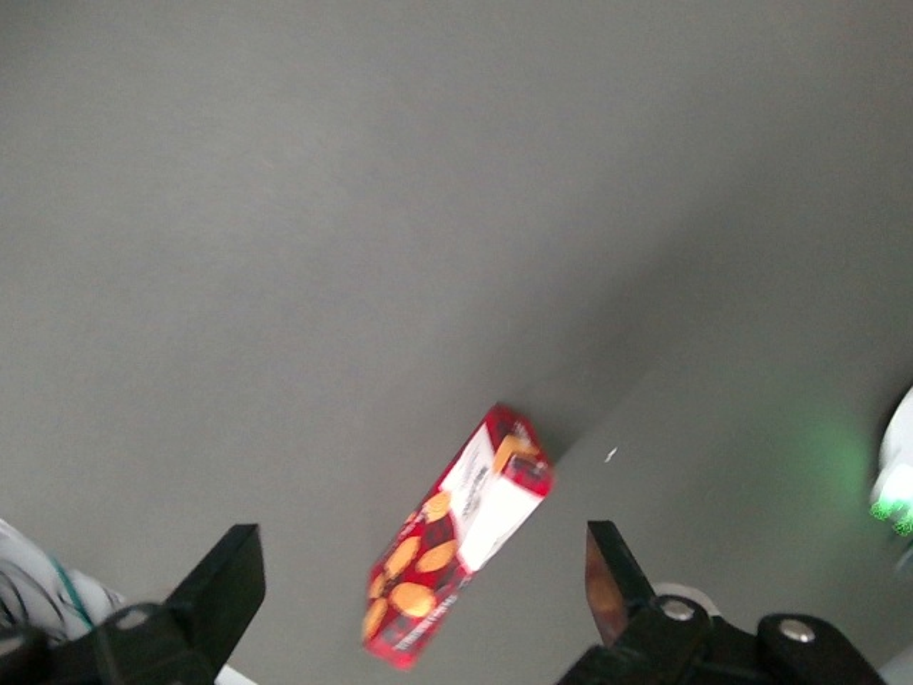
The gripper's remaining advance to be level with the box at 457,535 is 0.260 m.
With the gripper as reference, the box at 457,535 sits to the right.
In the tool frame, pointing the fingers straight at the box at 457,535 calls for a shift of 0.011 m to the right and 0.142 m down.
